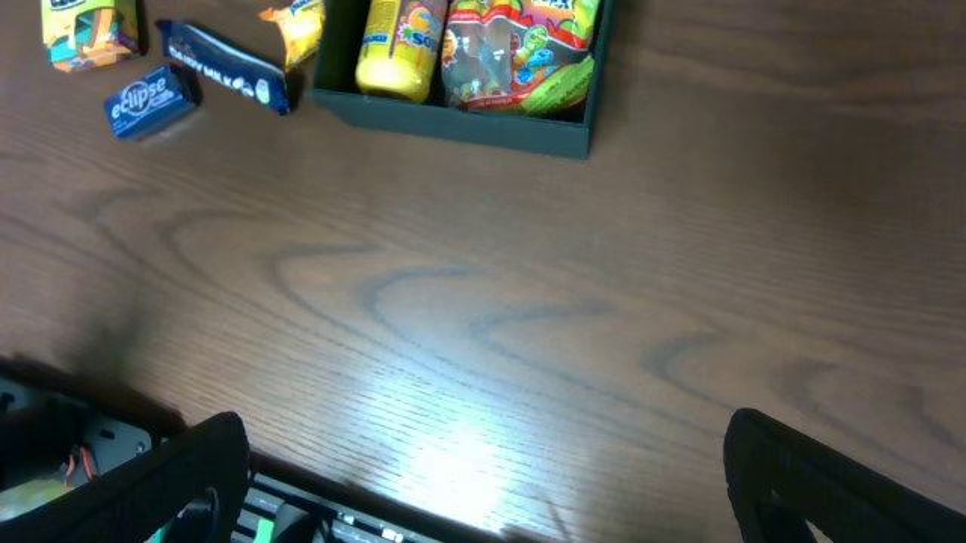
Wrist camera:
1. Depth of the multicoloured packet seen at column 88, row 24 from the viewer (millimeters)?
Close to 435 millimeters.
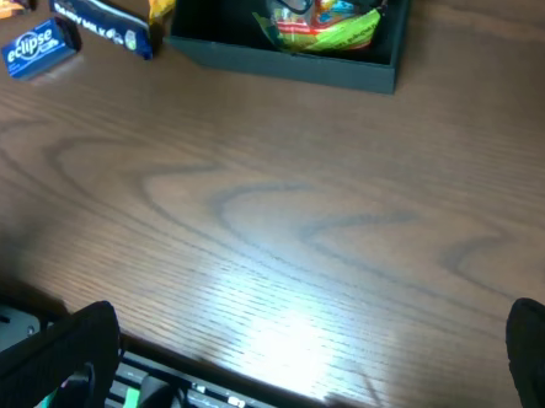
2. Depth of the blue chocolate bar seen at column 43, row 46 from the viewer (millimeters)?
Close to 432 millimeters.
